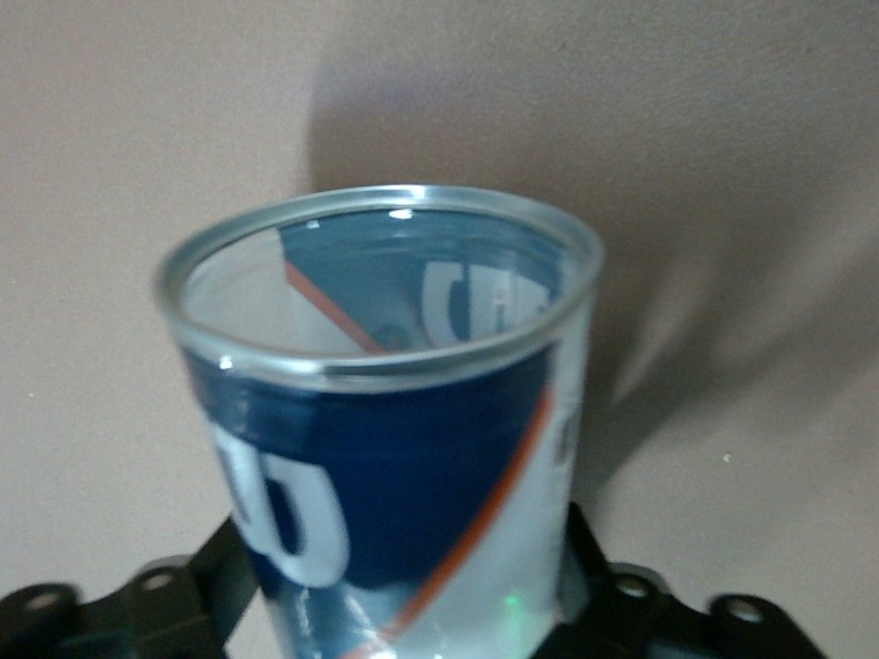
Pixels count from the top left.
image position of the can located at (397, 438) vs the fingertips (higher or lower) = higher
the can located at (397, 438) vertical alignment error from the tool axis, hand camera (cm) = up by 5.3
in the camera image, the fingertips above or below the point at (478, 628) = above
